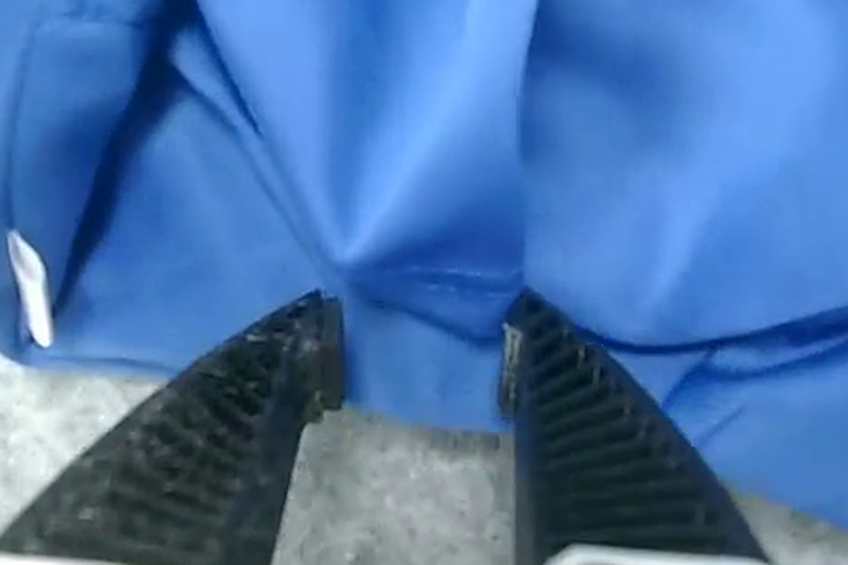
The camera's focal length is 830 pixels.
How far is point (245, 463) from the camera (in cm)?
9.6
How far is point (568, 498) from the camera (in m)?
0.090
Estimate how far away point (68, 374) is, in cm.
15.3
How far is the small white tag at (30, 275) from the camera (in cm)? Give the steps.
True size ≈ 2.0 cm
Opposite edges: (22, 237), (45, 346)
Size in pixels = √((45 - 22)² + (346 - 237)²) = 111 px
Depth = focal length · true size / size in pixels = 830 · 2.0 / 111 = 15.0 cm
